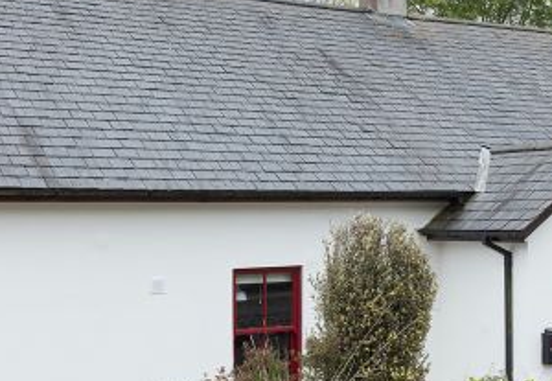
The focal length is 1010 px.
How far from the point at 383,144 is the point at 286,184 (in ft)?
7.64

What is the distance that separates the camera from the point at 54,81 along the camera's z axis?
43.5 feet

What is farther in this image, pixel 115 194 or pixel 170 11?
pixel 170 11

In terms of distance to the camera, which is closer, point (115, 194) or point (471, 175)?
point (115, 194)

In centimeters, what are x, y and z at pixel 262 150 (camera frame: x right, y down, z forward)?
(-18, -53, 1329)

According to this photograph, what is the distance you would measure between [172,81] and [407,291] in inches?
248

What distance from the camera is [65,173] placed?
37.7ft

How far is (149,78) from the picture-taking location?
1420 centimetres

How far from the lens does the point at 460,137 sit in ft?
50.1

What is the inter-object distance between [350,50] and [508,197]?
5.08m

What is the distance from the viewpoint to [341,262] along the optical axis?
30.2 ft

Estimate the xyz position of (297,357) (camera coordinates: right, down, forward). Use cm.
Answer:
(26, 202, 1216)

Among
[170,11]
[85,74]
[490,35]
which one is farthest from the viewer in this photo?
[490,35]

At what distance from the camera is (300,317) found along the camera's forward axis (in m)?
12.9

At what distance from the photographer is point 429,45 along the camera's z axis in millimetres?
18604

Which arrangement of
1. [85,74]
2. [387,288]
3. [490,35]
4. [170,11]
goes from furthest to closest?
1. [490,35]
2. [170,11]
3. [85,74]
4. [387,288]

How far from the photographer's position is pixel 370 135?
14587 millimetres

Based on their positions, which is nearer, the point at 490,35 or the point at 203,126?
the point at 203,126

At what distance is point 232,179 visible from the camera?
12445 millimetres

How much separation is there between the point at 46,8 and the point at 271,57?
11.3ft

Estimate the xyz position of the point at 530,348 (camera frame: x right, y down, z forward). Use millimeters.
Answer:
(3216, 1996, 12602)

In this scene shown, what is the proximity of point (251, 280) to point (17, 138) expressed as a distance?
10.8 ft

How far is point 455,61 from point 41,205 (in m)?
9.24
